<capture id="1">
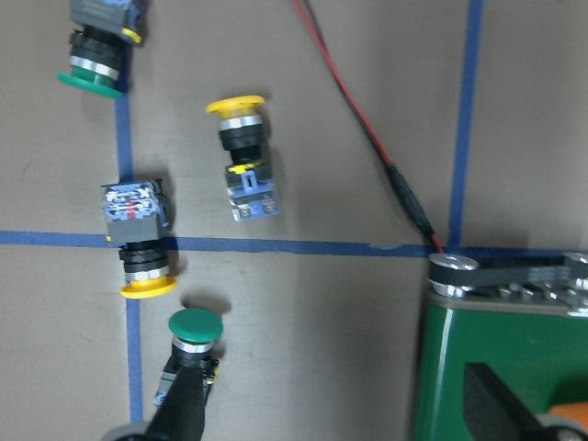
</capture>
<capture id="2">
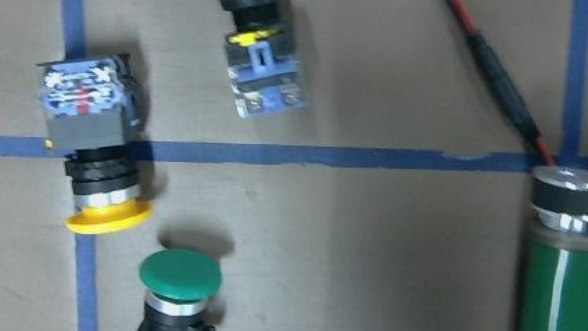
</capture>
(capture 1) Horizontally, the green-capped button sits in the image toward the left.
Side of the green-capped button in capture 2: left.
